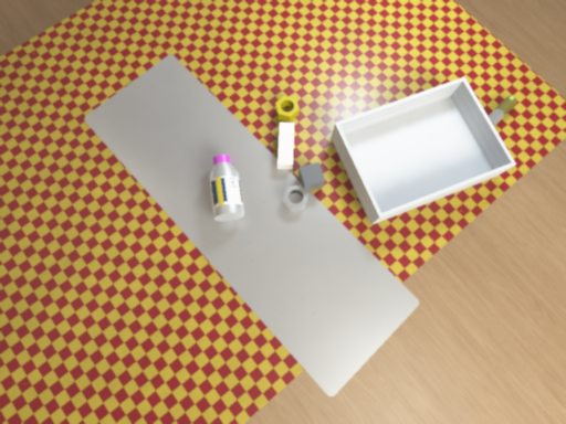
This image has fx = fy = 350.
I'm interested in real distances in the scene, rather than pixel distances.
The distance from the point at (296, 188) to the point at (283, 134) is 0.101m.
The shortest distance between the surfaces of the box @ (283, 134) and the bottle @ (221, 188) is 0.069m.
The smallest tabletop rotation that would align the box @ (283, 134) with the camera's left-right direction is 88 deg.
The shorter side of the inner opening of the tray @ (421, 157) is 0.165m.
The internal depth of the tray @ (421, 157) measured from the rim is 0.049m.
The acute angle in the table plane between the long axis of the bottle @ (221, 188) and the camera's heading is 12 deg.
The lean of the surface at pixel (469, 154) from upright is 90 deg.
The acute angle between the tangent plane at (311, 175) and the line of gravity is 90 deg.
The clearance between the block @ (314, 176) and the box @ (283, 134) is 0.014m.
